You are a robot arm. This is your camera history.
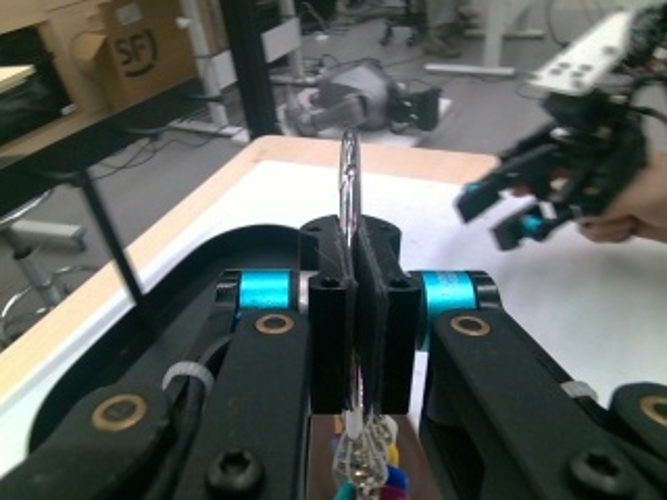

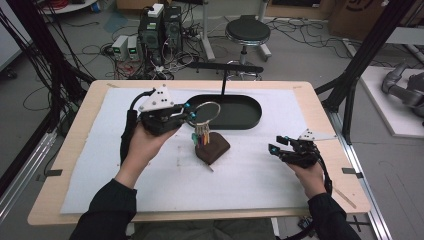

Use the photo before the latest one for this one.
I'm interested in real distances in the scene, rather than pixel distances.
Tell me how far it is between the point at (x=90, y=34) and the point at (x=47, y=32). approximately 0.7 feet
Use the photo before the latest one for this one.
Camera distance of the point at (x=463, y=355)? approximately 0.2 feet
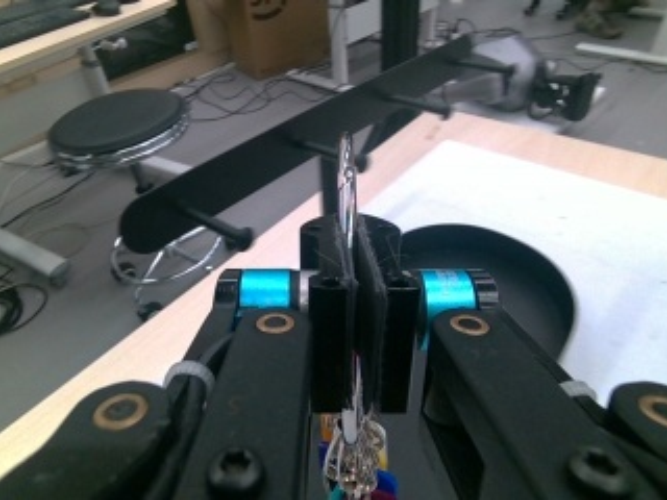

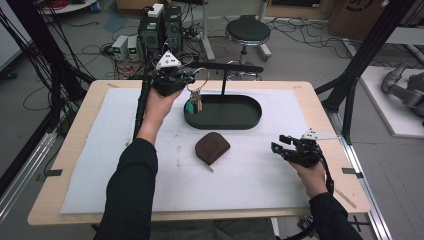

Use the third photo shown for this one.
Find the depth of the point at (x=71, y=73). approximately 4.9 feet
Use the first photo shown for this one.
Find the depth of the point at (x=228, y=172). approximately 2.2 feet
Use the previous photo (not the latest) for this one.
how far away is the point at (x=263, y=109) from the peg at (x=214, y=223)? approximately 6.9 feet
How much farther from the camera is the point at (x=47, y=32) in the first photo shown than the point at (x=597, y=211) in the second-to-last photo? 5.8 feet
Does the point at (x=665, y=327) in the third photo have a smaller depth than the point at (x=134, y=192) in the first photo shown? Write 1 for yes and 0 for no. 1
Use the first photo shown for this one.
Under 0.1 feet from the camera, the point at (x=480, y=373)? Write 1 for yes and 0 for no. 0
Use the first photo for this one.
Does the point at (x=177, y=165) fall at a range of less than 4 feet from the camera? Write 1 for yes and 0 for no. 0
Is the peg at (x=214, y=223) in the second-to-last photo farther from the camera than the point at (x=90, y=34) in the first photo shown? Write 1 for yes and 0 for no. 0
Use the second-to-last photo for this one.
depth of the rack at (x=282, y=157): approximately 0.7 feet
